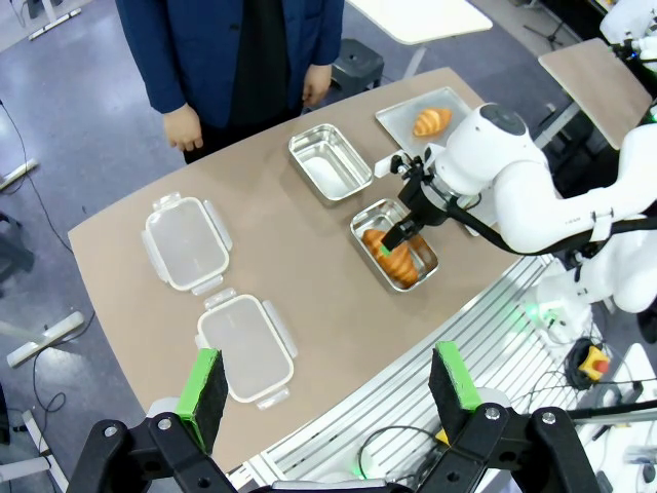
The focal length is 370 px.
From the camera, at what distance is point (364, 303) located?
746mm

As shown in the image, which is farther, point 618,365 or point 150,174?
point 150,174

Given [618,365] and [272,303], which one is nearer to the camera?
[272,303]

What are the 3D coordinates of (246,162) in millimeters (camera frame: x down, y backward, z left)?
(-202, -815, 184)

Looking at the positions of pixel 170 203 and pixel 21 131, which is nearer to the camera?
pixel 170 203

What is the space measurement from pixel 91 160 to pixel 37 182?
363 millimetres

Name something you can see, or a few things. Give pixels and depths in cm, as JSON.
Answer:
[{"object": "empty steel container", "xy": [329, 163], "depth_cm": 85.1}]

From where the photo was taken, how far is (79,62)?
6.304ft

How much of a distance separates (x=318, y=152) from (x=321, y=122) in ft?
0.31

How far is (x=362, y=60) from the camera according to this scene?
167.7 centimetres

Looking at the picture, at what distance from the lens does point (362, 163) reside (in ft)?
2.65

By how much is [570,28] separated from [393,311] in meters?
4.70

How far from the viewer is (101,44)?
2.00 metres

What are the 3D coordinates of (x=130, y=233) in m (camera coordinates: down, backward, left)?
(-0.039, -0.709, 0.415)

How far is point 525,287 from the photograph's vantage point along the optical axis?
0.99 metres

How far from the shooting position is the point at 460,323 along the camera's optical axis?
35.72 inches

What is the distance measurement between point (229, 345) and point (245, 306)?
8.2 cm

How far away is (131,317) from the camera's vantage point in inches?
25.67
